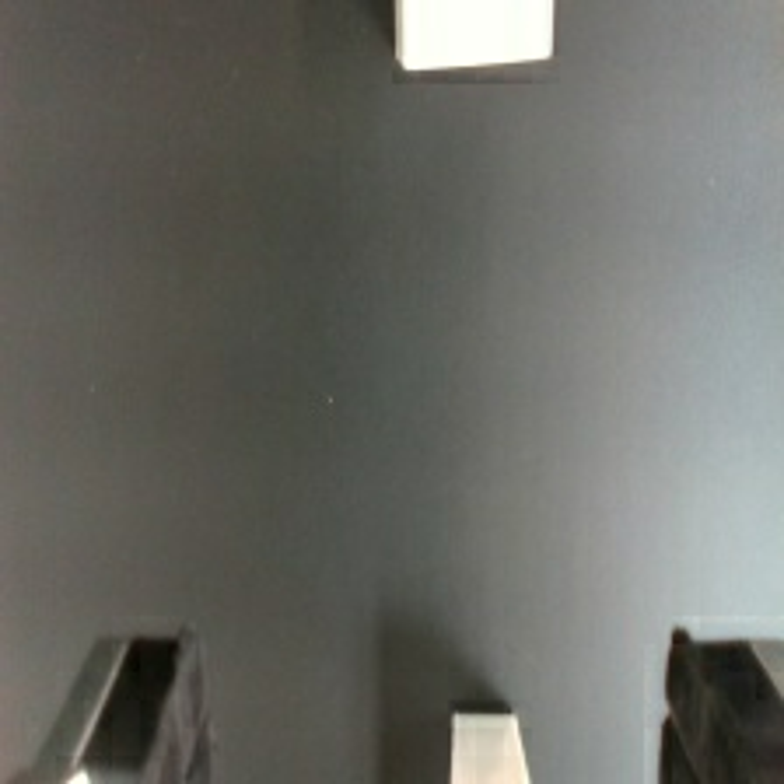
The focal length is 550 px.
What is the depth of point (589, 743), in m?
0.186
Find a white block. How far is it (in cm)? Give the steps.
Location: (432, 33)
Edges: (397, 35), (551, 35)
Apparent span = 551 - 397 = 154 px
Real span: about 3.2 cm
Distance from the camera = focal length * real span / apparent span = 550 * 3.2 / 154 = 11.4 cm
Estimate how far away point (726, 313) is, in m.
0.159
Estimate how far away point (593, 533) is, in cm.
17.1
